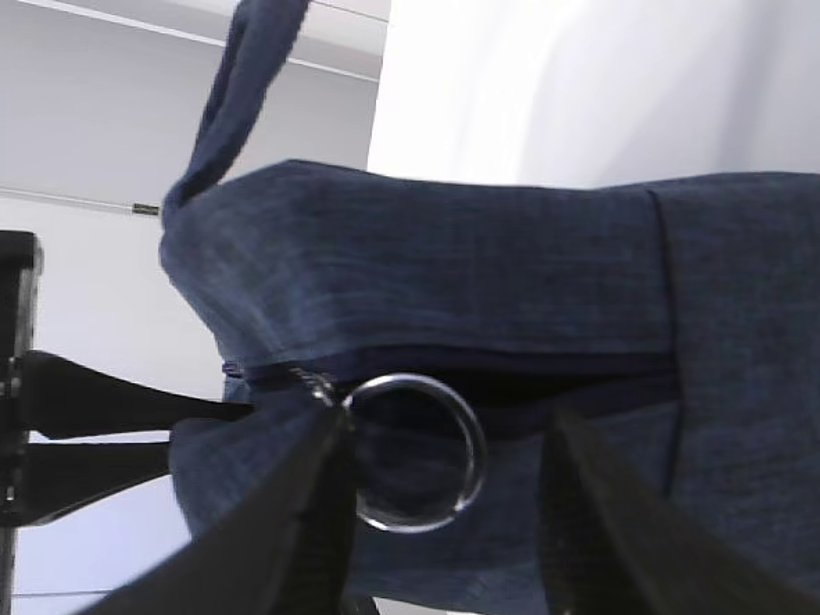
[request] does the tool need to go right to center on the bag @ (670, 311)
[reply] yes
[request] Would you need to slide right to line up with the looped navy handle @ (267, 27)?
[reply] no
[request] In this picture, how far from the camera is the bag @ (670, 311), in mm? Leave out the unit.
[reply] 157
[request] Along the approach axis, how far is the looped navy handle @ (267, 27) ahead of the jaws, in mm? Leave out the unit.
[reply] 97
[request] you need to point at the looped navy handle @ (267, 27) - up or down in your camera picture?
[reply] up
